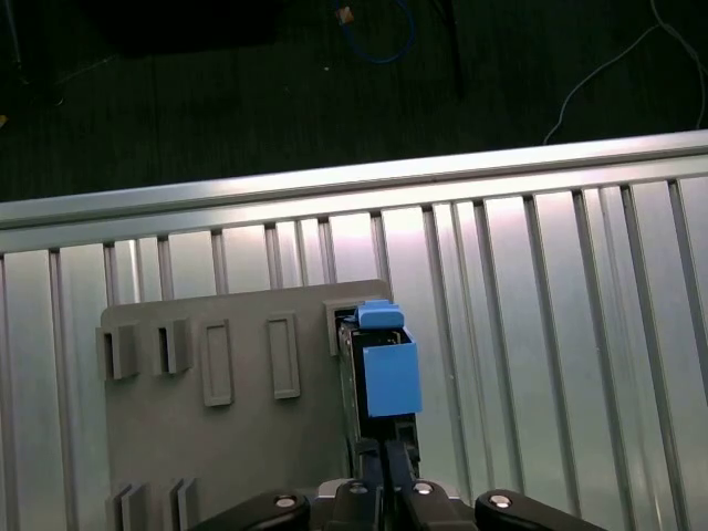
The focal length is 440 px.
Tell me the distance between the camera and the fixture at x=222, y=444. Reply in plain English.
Its depth is about 30.3 centimeters.
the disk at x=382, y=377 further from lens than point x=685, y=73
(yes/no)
No.
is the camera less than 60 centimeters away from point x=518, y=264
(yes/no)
Yes.
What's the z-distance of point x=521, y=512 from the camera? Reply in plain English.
Point x=521, y=512 sits about 9.9 centimeters away.
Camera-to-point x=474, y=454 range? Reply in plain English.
About 32.0 centimeters from the camera.
